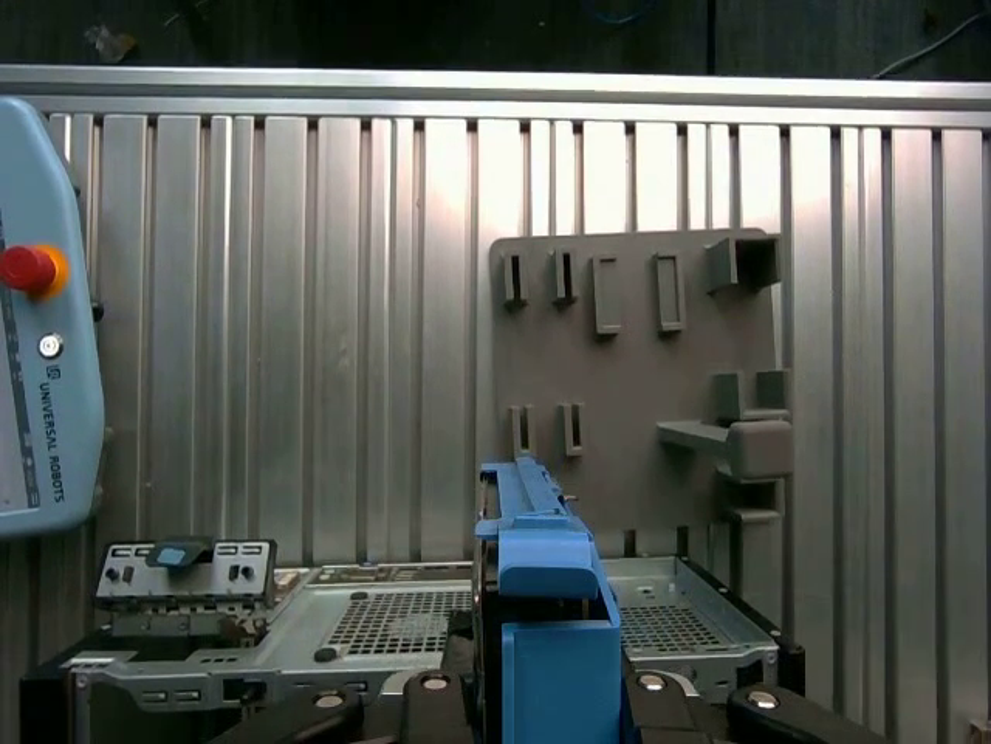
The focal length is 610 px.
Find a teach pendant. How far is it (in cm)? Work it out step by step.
Position in the image: (39, 326)
Endpoints: (52, 144), (52, 532)
Apparent size = 532 - 144 = 388 px
Actual size ≈ 26.0 cm
Depth = focal length · actual size / apparent size = 610 · 26.0 / 388 = 40.9 cm
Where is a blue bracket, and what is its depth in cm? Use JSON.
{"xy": [542, 628], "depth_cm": 10.8}
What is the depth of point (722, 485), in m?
0.447
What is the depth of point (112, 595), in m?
0.310
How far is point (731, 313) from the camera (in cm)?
45.0
